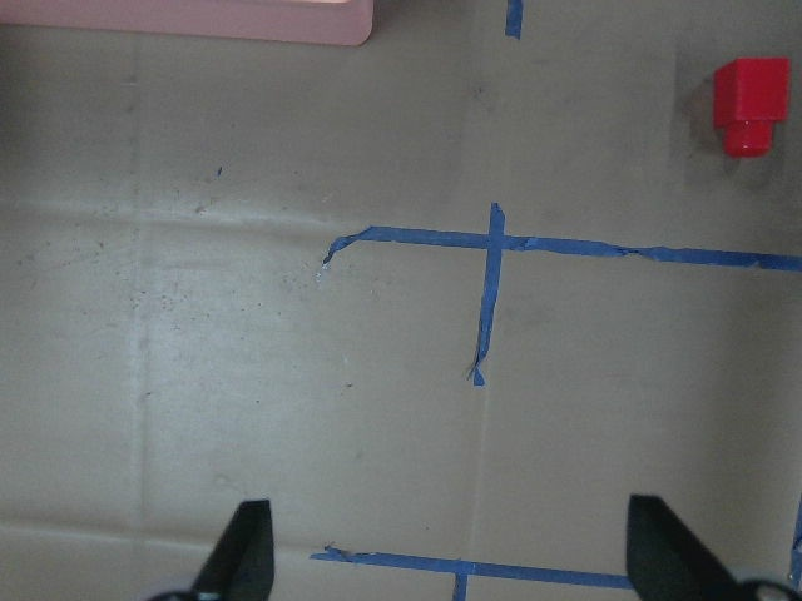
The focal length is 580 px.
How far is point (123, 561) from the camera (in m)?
0.45
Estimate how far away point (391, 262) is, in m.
0.41
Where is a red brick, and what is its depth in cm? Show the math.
Position in the image: (751, 100)
Edge pixels: (751, 58), (751, 157)
Apparent size = 157 − 58 = 99 px
Physical size ≈ 5.9 cm
Depth = focal length × physical size / apparent size = 580 × 5.9 / 99 = 34.6 cm
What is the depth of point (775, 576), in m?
0.42
